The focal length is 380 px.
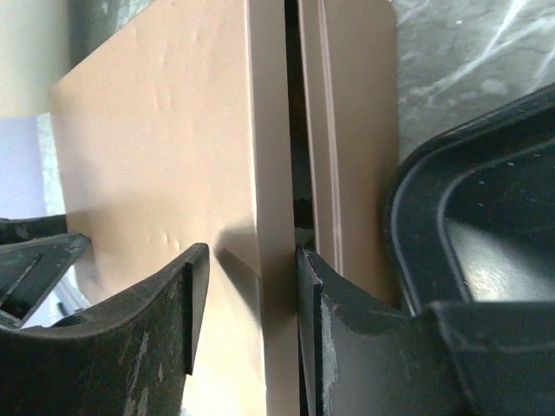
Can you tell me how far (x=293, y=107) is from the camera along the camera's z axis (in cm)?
13.7

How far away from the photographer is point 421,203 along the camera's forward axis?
16.2 cm

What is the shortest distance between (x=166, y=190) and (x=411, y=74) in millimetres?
126

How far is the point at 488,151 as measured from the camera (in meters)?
0.144

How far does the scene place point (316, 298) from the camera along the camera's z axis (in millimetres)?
94

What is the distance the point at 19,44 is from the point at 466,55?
14.43 inches

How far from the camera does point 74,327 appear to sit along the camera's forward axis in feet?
0.227

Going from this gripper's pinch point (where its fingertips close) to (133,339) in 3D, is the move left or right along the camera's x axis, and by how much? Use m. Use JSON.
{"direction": "left", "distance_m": 0.017}

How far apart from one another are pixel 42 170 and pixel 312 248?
0.698m

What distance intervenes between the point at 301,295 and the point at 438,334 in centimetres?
8.9

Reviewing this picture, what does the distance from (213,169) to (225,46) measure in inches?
1.79

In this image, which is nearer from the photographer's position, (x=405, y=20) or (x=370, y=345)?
(x=370, y=345)

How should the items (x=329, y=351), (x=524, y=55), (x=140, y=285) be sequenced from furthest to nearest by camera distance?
(x=524, y=55), (x=140, y=285), (x=329, y=351)

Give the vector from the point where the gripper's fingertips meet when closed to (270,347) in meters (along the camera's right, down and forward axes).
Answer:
(0.007, 0.033, -0.011)

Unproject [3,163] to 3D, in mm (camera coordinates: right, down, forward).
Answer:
(-478, -78, 637)

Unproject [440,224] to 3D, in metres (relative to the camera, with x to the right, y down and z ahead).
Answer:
(0.072, 0.007, 0.167)

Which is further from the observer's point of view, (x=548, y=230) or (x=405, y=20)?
(x=405, y=20)

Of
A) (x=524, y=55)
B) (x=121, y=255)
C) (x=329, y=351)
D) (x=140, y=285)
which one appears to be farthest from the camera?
(x=121, y=255)

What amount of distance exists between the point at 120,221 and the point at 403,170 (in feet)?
0.582

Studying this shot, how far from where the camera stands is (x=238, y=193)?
13.8 centimetres

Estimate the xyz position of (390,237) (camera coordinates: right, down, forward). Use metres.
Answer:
(0.048, 0.013, 0.162)

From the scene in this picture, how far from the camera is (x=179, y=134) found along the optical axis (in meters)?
0.166

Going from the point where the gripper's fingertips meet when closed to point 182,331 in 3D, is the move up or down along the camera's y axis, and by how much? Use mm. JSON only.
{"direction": "down", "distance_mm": 19}

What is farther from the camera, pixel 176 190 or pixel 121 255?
pixel 121 255

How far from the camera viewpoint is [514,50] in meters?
0.140

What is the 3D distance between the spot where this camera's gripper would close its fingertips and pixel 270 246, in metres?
0.017

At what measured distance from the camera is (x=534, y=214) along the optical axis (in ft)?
0.471
